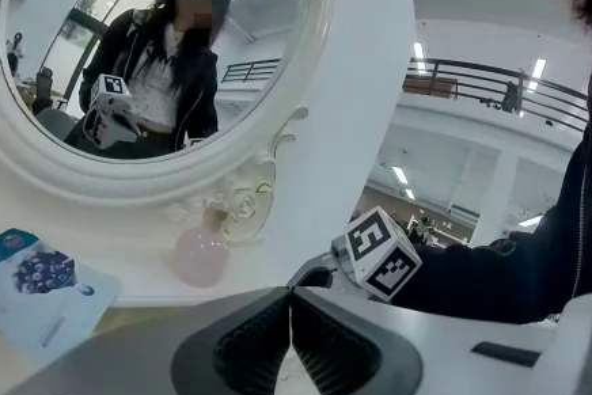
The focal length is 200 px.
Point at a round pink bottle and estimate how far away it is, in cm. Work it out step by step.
Pixel: (198, 257)
Edges: (175, 247), (226, 247)
Size in the image = 226 − 175 = 51 px
Physical size ≈ 6.6 cm
Depth = focal length × physical size / size in the image = 200 × 6.6 / 51 = 25.9 cm
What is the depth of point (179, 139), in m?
0.286
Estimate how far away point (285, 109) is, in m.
0.366
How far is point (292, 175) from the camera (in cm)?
47.1
